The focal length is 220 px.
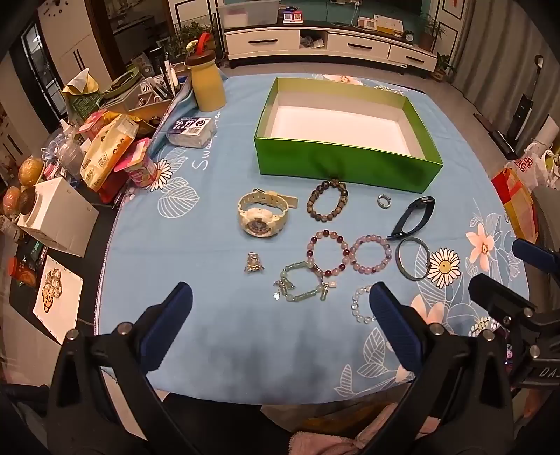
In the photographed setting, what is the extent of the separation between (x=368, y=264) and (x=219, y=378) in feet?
0.762

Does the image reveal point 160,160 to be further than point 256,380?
Yes

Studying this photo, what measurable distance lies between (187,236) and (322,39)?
6.623ft

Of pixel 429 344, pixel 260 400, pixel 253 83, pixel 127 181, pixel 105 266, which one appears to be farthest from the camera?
pixel 253 83

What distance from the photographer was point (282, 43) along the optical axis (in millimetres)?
1334

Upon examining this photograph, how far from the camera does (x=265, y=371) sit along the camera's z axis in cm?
19.9

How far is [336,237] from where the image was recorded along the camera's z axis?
273mm

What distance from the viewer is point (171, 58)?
1331 millimetres

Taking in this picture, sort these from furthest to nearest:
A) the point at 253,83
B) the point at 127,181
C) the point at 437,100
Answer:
the point at 437,100 → the point at 253,83 → the point at 127,181

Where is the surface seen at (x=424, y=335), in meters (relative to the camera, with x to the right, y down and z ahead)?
(0.057, 0.045, 0.062)

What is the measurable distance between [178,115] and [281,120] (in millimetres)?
215

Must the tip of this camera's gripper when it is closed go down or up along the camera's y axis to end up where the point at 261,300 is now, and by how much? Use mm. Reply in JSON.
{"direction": "down", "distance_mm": 57}

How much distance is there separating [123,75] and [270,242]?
0.628 m

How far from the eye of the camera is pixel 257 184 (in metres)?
0.321

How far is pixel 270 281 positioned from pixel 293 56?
6.465 ft

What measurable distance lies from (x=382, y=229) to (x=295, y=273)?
138 millimetres

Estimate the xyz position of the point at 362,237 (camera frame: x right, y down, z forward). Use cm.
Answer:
(10.9, 2.1, 27.0)

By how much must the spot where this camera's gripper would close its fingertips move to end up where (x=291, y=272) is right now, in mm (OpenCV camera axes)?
(14, 27, 125)

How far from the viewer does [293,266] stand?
0.842ft

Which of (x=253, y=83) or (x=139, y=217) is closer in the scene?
(x=139, y=217)

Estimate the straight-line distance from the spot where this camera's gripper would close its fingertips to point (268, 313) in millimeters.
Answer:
125

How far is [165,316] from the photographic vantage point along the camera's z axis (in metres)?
0.077

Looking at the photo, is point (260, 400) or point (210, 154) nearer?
point (260, 400)

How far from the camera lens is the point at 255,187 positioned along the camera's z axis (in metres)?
0.318

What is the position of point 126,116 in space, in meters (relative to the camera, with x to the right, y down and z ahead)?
(-0.280, -0.191, 0.282)

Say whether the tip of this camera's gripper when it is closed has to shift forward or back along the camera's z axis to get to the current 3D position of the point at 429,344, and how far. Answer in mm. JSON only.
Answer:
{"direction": "back", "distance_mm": 73}

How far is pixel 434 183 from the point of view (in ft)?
1.036
